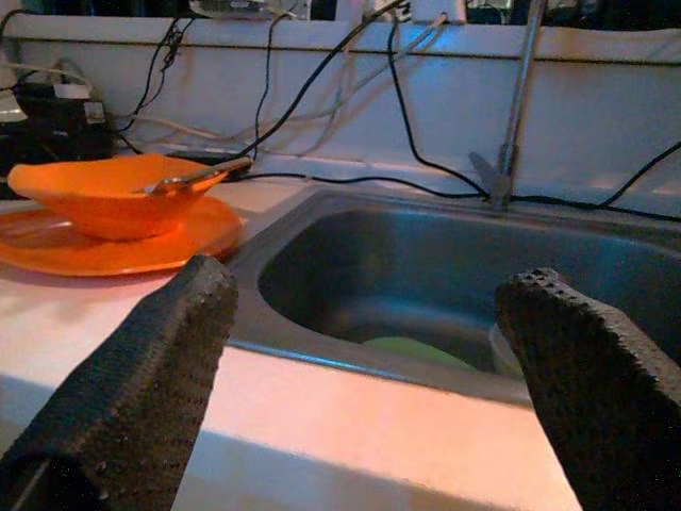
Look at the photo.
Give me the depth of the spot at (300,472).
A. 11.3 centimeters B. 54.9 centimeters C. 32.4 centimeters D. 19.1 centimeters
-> D
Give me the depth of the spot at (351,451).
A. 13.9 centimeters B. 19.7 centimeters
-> B
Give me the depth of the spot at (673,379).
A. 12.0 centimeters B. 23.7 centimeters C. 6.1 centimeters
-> C
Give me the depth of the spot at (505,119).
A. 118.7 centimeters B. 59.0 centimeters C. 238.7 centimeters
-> B
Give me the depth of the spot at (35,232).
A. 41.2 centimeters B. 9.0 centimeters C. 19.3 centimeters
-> A
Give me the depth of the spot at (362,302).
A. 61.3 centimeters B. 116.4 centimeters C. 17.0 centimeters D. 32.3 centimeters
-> A
